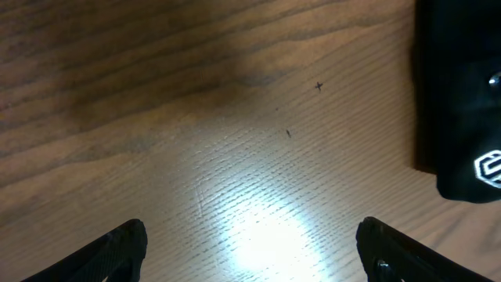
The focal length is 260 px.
<question>If the black garment @ (458, 23) were slid straight up to the top edge of the photo, would it still be in the right half?</question>
<answer>Yes.</answer>
<question>After flipping this image so left swaps with right, is the black garment @ (458, 23) on the right or left?</question>
<answer>Left.</answer>
